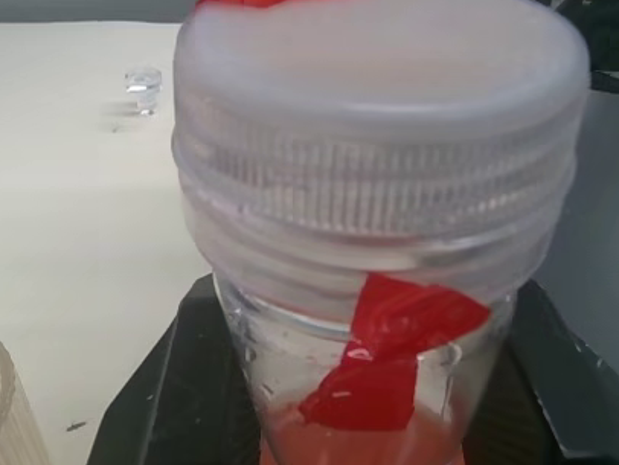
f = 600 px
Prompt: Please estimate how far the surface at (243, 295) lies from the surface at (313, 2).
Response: 1.3 inches

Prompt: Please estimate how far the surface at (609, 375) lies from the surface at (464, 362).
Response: 0.6 inches

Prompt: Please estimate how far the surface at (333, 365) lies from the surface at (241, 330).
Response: 0.4 inches

